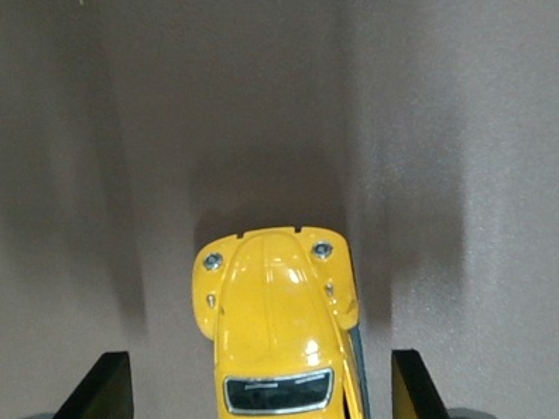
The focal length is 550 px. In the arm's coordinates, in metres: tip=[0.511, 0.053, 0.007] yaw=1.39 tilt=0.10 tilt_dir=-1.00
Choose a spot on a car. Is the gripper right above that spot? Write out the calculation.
Car: pixel (274, 295)
Spot straight below the gripper: (262, 366)
Offset right in the picture ≈ 0.006 m
Offset up in the picture ≈ 0.032 m
Picture right, in the arm's axes = (cos(yaw), sin(yaw)) = (cos(1.39), sin(1.39)) = (0.180, 0.984)
Picture up, in the arm's axes = (-sin(yaw), cos(yaw)) = (-0.984, 0.180)
Move = offset right × picture right + offset up × picture up = 0.006 × (0.180, 0.984) + 0.032 × (-0.984, 0.180) = (-0.030, 0.012) m
New position = tip + move = (0.511, 0.053) + (-0.030, 0.012) = (0.481, 0.065) m
Distance to move = √((-0.030)² + 0.012²) = 0.032 m
Lined up (within 0.02 m)? 0.032 ≥ 0.02, so no
